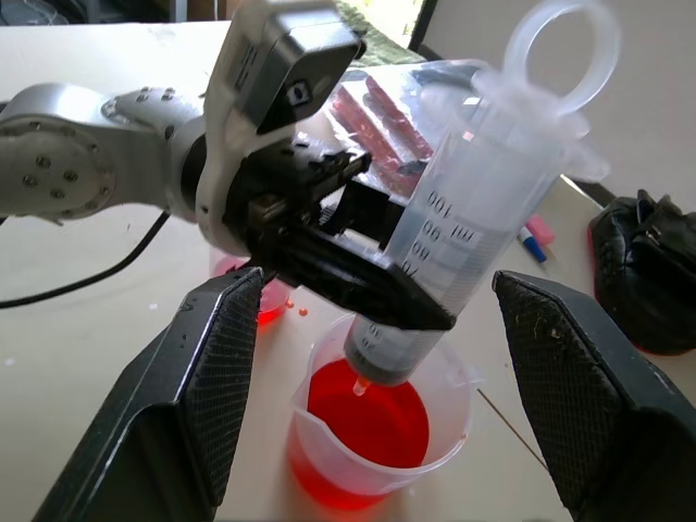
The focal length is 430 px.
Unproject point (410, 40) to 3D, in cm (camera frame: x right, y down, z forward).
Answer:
(15.9, -50.0, 97.3)

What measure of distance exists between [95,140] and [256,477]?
0.702ft

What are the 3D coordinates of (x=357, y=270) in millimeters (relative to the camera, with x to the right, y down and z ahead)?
(6, 3, 161)

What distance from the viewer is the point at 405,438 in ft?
0.90

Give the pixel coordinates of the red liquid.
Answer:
(365,419)

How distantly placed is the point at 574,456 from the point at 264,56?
0.14 m

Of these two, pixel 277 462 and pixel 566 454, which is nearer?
pixel 566 454

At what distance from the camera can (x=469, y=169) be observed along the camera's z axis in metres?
0.14

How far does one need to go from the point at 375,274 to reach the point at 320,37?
3.36 inches

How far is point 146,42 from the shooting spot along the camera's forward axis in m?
0.57

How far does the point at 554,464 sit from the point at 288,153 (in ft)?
0.48

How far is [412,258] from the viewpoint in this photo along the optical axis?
0.555 ft

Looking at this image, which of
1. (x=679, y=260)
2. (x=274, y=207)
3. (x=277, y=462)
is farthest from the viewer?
(x=679, y=260)

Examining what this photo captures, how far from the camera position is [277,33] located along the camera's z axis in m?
0.14

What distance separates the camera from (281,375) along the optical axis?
1.053 ft

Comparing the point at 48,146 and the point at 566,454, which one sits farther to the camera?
the point at 48,146

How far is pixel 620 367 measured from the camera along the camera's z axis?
0.06 metres

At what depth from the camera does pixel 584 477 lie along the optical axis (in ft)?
0.22
